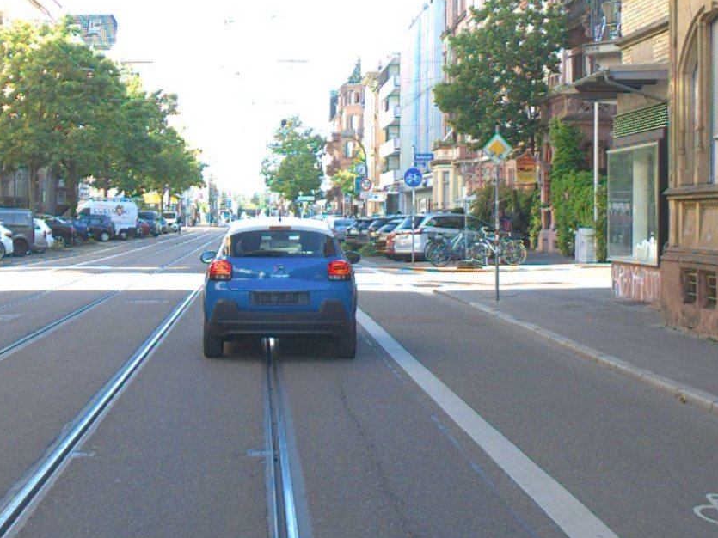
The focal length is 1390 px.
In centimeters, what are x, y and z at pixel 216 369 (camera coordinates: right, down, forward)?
(-143, 96, 1394)

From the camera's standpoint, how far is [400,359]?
15020 mm

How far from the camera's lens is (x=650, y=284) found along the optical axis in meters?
24.4

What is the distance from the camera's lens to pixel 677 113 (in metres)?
19.5

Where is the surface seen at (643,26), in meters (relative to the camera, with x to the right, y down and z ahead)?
(5.08, -4.14, 24.90)

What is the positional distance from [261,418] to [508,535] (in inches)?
162

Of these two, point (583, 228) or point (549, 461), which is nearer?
point (549, 461)

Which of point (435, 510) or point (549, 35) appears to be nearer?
point (435, 510)

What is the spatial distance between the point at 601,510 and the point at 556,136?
42.3 m

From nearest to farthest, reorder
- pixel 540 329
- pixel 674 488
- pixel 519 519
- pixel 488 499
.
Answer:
pixel 519 519 < pixel 488 499 < pixel 674 488 < pixel 540 329

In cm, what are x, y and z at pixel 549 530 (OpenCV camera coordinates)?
(96, 125, 707)

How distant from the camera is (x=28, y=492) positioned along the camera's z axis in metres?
7.74

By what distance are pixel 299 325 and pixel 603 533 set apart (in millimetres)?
7664

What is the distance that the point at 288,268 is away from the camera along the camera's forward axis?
14605 mm

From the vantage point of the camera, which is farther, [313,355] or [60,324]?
[60,324]

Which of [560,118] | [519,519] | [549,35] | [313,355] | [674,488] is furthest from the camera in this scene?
[549,35]

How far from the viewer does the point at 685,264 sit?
1872 cm

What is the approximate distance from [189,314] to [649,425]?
1180 centimetres

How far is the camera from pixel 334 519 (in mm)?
7181

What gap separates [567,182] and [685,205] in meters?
28.4

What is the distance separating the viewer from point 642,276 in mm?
24801

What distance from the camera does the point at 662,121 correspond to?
23661mm

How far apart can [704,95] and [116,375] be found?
9.12 m
